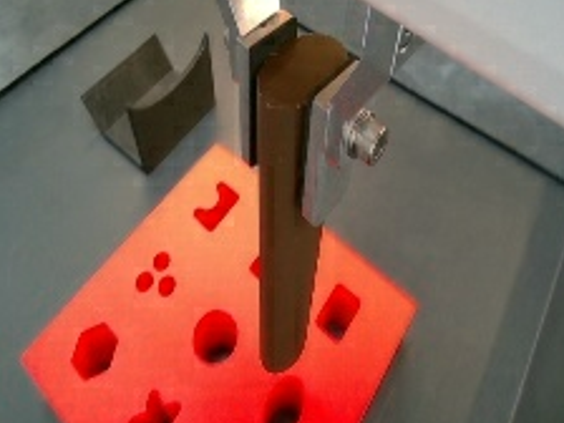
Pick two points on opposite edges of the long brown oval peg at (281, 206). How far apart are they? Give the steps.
True span ≈ 13.9 cm
Edges: (259, 351), (308, 35)
Apparent span = √((308 − 259)² + (351 − 35)²) = 320 px
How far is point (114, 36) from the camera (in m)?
0.57
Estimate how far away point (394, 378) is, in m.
0.35
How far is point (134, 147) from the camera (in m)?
0.47
